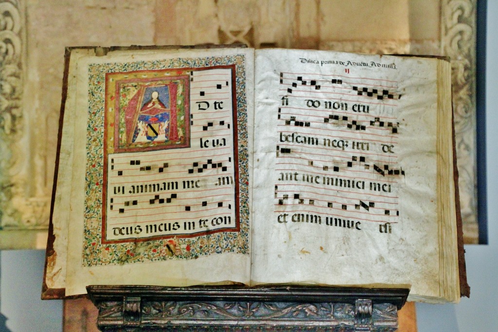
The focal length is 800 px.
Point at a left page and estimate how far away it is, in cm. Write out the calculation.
Location: (158, 167)
Edges: (144, 283), (172, 50)
Size in the image = √((172 − 144)² + (283 − 50)²) = 235 px
Real size ≈ 51.0 cm
Distance = focal length × real size ÷ size in the image = 800 × 51.0 ÷ 235 = 173.6 cm
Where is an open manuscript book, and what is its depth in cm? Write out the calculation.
Location: (254, 170)
Edges: (57, 170), (454, 176)
Size in the image = √((454 − 57)² + (176 − 170)²) = 397 px
Real size ≈ 86.5 cm
Distance = focal length × real size ÷ size in the image = 800 × 86.5 ÷ 397 = 174.3 cm
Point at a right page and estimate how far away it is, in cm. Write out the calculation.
Location: (347, 170)
Edges: (331, 53), (363, 284)
Size in the image = √((363 − 331)² + (284 − 53)²) = 233 px
Real size ≈ 50.8 cm
Distance = focal length × real size ÷ size in the image = 800 × 50.8 ÷ 233 = 174.4 cm
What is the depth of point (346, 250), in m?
1.709
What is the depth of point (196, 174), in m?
1.727
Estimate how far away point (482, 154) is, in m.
1.831
